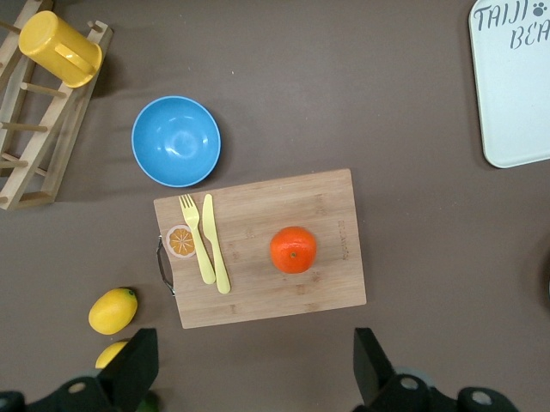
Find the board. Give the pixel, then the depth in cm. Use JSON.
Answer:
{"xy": [266, 249], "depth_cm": 56.2}

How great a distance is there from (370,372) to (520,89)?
58.9 cm

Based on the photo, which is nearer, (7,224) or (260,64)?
(260,64)

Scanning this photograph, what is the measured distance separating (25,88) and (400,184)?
0.547 meters

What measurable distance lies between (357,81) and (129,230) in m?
0.454

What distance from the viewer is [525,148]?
1.758 feet

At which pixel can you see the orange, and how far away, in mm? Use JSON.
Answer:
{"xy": [293, 250], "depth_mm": 503}

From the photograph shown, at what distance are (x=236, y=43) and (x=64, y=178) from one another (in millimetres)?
365

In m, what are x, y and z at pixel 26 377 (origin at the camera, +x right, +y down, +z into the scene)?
(-0.475, 0.317, 0.625)

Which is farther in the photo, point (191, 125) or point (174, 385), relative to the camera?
point (174, 385)

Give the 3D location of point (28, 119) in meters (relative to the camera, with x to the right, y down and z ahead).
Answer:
(-0.412, -0.149, 0.546)

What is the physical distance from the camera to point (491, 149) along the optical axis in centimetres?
53.7

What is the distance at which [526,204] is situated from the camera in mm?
552

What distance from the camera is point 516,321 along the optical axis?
0.586 meters

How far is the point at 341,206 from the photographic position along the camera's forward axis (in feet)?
1.793

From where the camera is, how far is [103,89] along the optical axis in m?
0.536

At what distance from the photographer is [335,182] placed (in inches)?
21.28

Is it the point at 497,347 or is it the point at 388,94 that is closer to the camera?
the point at 388,94

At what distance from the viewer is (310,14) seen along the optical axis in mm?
511
